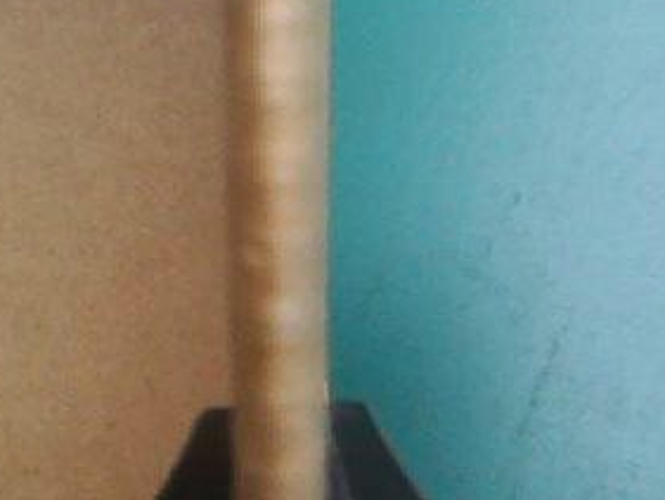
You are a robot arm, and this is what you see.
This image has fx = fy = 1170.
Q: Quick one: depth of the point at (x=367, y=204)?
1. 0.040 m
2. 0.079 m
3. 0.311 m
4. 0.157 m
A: 3
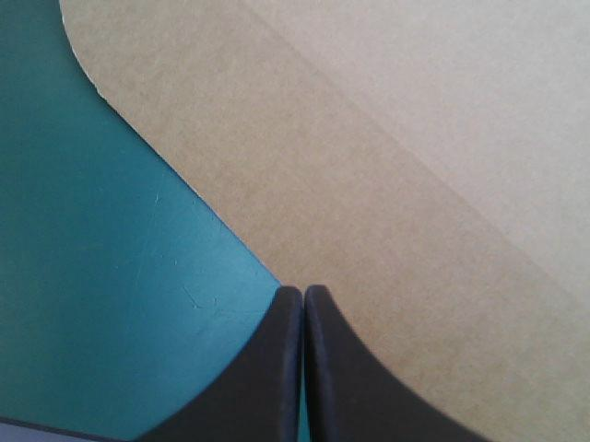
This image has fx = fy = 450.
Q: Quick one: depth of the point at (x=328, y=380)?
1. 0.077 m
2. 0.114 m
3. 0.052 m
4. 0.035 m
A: 1
